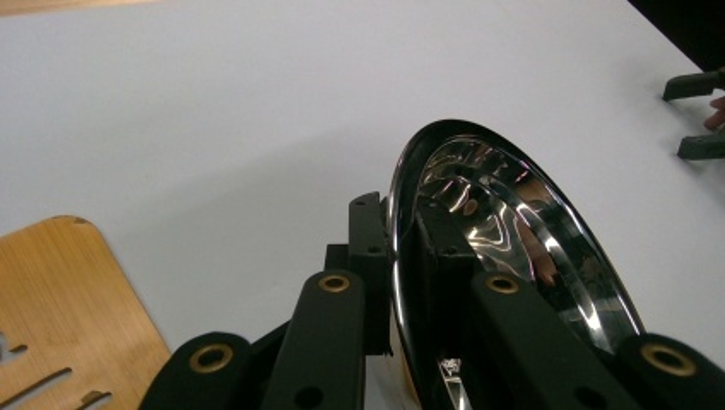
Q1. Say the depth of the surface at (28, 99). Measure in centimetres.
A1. Somewhere near 17.1 cm.

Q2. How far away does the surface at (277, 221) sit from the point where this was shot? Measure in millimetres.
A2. 186 mm from the camera.

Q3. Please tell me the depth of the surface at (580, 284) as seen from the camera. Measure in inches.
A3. Around 6.3 in.

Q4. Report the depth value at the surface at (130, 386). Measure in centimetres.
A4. The depth is 13.4 cm.

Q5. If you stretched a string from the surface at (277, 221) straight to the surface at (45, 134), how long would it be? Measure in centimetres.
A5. That's roughly 11.1 cm.

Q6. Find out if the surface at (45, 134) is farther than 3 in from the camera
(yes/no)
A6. Yes.

